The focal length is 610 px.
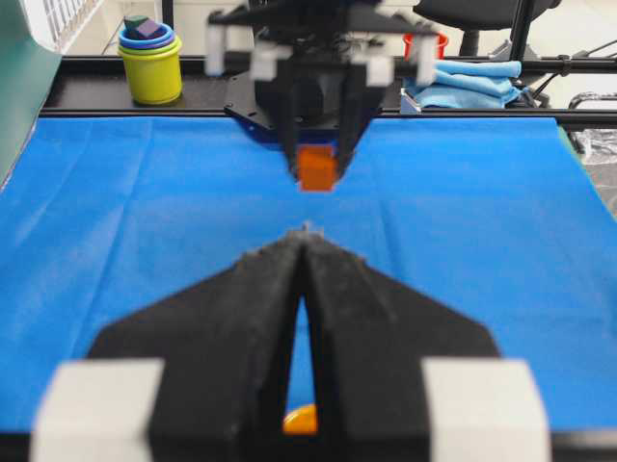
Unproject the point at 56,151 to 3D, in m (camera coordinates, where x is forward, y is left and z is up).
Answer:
(0.678, 0.267, 0.083)

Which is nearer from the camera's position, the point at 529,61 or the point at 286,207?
the point at 286,207

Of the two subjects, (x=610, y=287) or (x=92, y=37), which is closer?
(x=610, y=287)

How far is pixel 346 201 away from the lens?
23.63 inches

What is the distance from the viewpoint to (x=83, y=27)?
6.309 feet

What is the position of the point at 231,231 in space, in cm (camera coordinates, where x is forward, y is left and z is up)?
(56.1, 6.0, -0.4)

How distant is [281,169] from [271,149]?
0.045 m

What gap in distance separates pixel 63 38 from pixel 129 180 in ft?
4.601

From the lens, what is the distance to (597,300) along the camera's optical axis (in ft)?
1.604

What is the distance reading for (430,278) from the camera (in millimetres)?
510

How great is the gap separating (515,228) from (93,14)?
5.833 feet

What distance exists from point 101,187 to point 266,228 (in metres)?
0.183

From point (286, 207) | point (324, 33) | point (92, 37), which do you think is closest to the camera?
point (324, 33)

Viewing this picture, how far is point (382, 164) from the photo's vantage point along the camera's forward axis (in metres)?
0.658

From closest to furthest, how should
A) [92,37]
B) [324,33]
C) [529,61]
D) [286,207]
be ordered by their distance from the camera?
1. [324,33]
2. [286,207]
3. [529,61]
4. [92,37]

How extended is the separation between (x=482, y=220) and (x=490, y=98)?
24.7 centimetres

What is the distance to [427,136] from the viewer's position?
2.329ft

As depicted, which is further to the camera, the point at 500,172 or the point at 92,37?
the point at 92,37

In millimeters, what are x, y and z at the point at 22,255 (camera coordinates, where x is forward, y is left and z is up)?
(533, 240, -25)

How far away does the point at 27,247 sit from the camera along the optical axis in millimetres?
542

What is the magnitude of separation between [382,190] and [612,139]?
4.115ft

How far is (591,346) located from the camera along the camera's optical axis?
45.0cm

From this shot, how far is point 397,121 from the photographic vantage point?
2.419 ft
